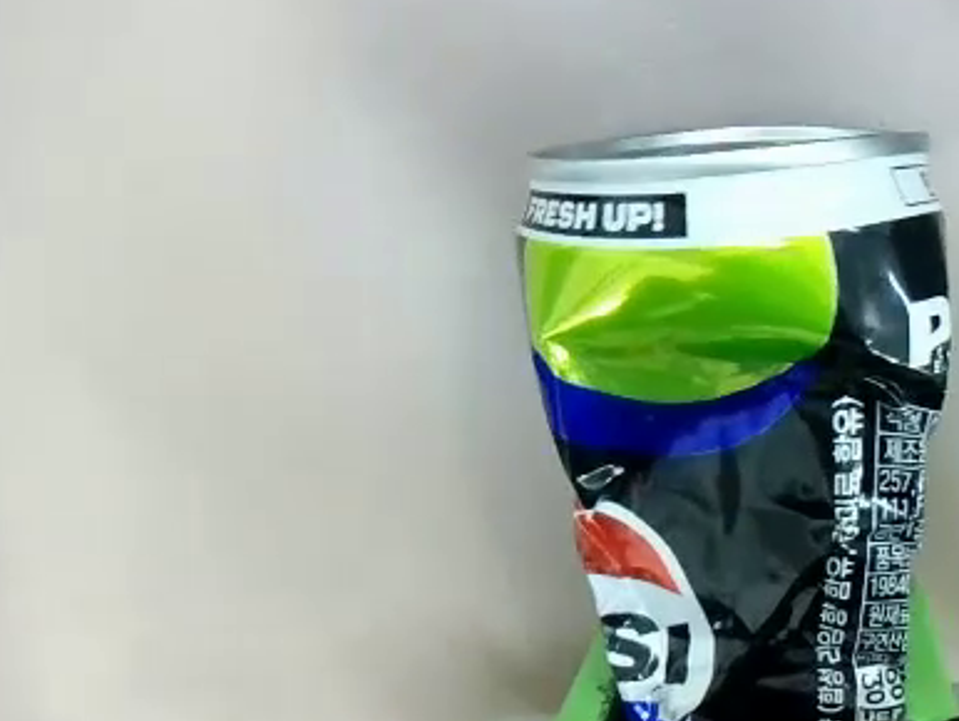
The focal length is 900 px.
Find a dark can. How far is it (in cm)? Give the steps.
Pixel: (741, 545)
Edges: (581, 550), (923, 526)
Apparent size = sqrt((923 - 581)^2 + (550 - 526)^2) = 343 px
True size: about 4.0 cm
Distance = focal length * true size / apparent size = 900 * 4.0 / 343 = 10.5 cm
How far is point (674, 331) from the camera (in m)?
0.090
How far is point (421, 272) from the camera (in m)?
0.151
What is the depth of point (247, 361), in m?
0.158
